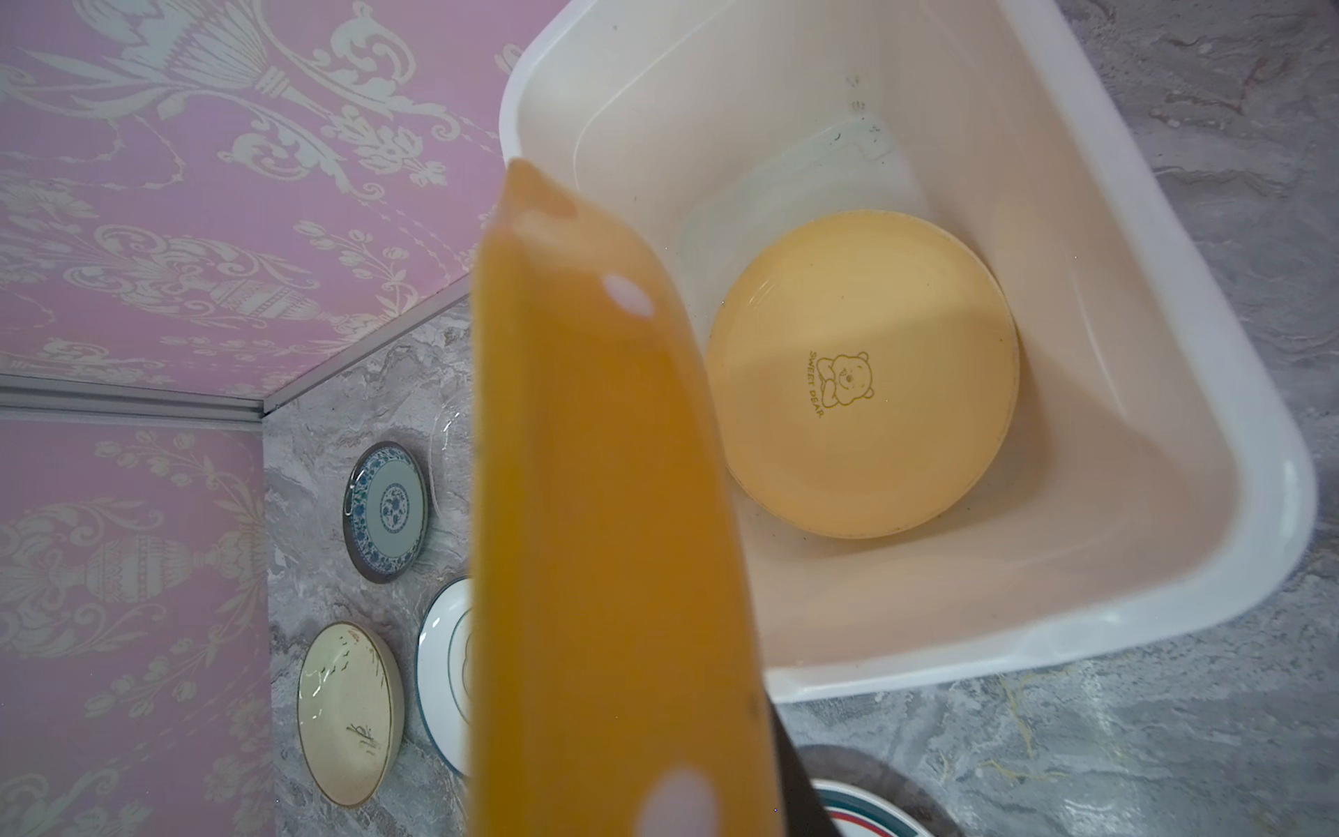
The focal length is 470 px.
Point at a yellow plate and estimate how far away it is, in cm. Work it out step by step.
Position in the image: (862, 350)
Edge pixels: (831, 215), (901, 530)
Size in pixels = √((901 - 831)² + (530 - 215)²) = 323 px
Physical size ≈ 19.3 cm
Distance = focal length · physical size / size in pixels = 470 · 19.3 / 323 = 28.1 cm
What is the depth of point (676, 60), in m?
0.265
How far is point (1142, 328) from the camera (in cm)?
14.8
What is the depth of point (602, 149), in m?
0.301
